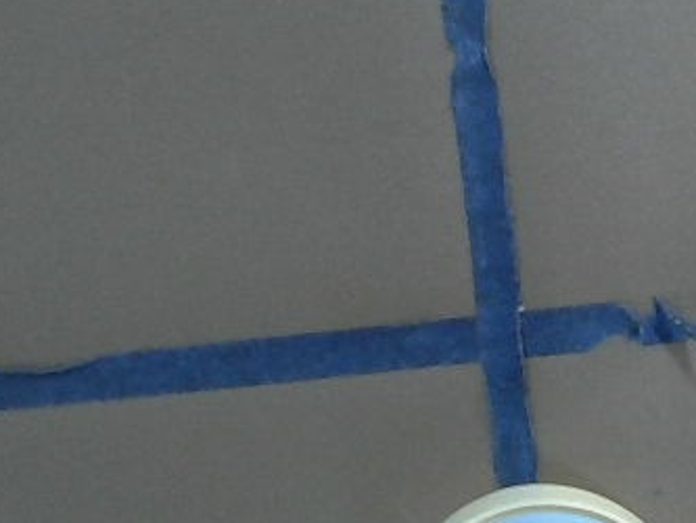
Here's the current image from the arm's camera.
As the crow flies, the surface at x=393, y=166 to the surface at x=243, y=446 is 6.9 cm.
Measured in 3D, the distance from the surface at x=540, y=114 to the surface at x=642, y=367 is 5.9 cm.
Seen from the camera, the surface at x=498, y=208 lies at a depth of 20.6 cm.
